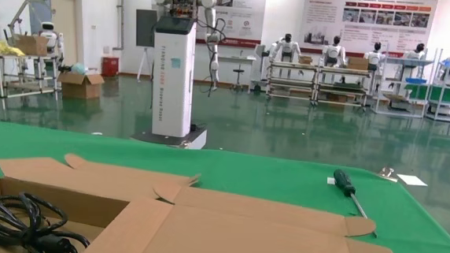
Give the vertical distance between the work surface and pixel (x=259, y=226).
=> 56 mm
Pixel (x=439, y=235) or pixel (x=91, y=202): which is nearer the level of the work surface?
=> pixel (x=439, y=235)
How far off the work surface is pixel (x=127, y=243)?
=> 60 mm
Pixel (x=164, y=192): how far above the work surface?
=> 63 mm
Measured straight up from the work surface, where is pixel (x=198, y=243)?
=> 53 mm
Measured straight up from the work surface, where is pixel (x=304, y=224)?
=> 57 mm
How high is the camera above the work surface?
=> 272 mm
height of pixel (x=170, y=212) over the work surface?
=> 58 mm
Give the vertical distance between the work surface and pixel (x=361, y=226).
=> 59 mm
